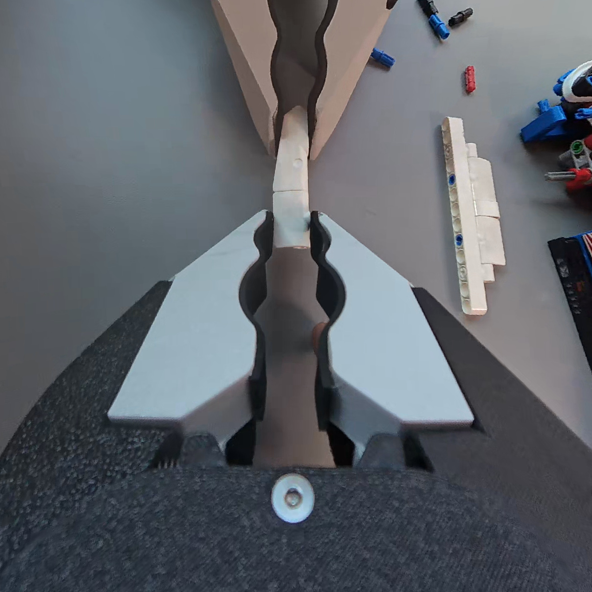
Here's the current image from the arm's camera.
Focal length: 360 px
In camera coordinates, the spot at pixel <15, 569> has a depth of 1.9 in.
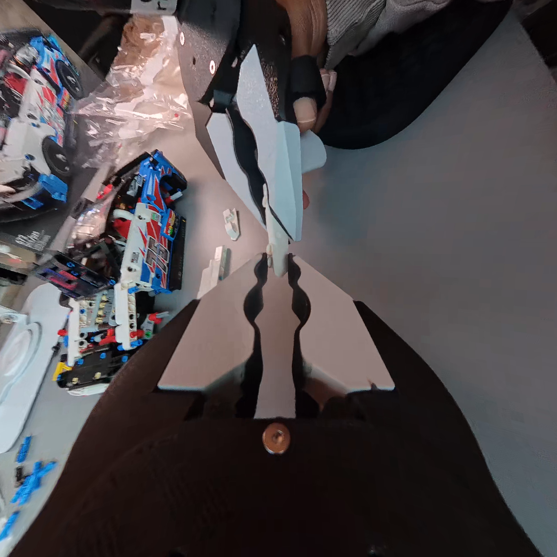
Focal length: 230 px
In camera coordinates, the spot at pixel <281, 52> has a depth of 4.5 in.
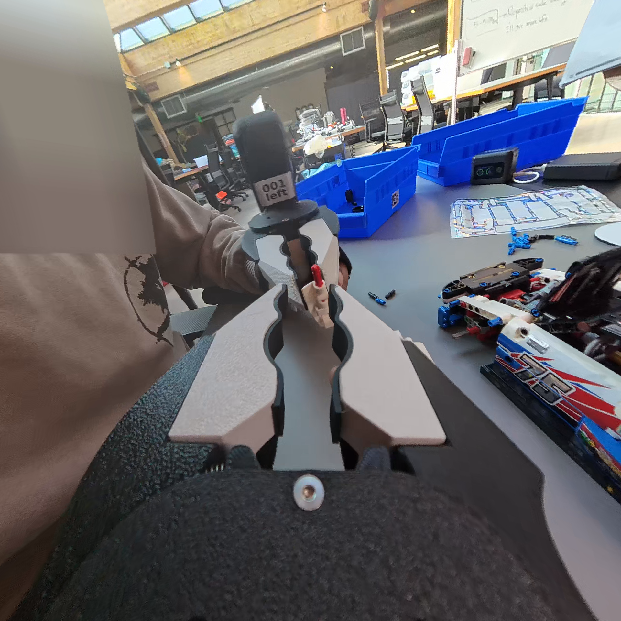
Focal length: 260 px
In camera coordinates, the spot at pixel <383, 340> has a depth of 3.7 in.
